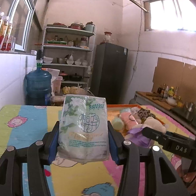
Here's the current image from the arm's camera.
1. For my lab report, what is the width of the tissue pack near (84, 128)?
5.1 cm
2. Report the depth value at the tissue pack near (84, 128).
9.9 cm
